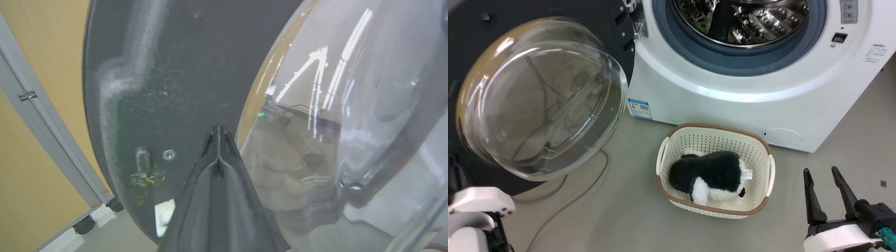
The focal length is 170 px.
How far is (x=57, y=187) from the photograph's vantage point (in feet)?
1.397

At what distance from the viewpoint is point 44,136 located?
0.369 metres

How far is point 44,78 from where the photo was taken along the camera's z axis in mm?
405

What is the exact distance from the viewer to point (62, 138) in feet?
1.239

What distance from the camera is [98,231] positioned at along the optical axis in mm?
581

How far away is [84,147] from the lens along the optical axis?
40.4cm

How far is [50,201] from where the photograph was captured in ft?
1.452
